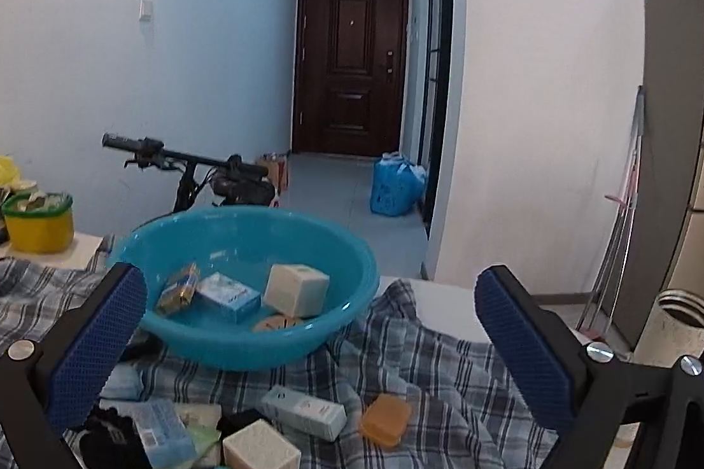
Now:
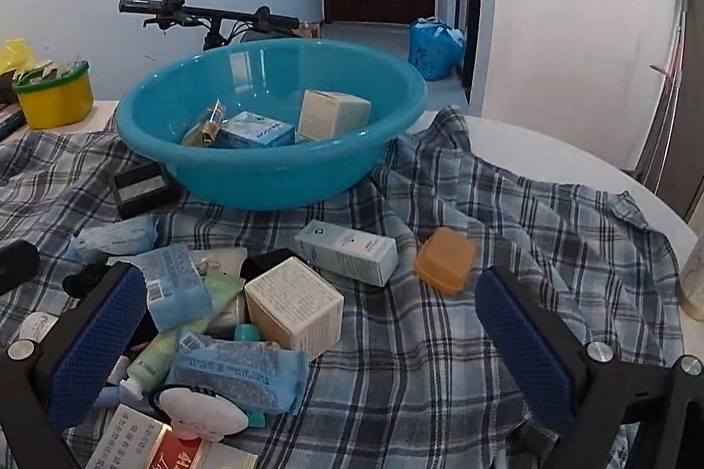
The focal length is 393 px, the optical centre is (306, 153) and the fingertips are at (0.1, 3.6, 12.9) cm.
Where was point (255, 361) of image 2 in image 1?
out of view
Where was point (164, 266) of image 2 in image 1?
[155, 418]
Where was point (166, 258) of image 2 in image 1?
[156, 411]
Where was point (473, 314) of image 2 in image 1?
[407, 461]
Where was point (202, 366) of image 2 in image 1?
out of view
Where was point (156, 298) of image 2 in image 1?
[151, 445]
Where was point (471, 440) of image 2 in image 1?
out of view
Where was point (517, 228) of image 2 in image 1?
[451, 389]
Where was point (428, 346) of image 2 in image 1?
out of view
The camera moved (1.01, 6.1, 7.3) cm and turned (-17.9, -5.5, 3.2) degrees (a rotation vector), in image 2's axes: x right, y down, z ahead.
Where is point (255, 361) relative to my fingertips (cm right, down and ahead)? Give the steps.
In image 1: out of view, so can't triangulate
Estimated depth: about 19.6 cm
Right of the camera: about -2.8 cm
Down from the camera: about 11.6 cm
Offset = (right, down, depth) - fingertips = (-2.8, 11.6, 19.6) - (0.1, 3.6, 12.9) = (-2.9, 8.0, 6.7) cm
Is that point where the fingertips would close? no
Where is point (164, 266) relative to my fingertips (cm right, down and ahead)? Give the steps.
In image 1: (155, 418)
Lens distortion: too large to triangulate
Estimated depth: about 26.1 cm
Right of the camera: about -10.2 cm
Down from the camera: about 8.2 cm
Offset = (right, down, depth) - fingertips = (-10.2, 8.2, 26.1) - (0.1, 3.6, 12.9) = (-10.3, 4.6, 13.2) cm
Is that point where the fingertips would close? no
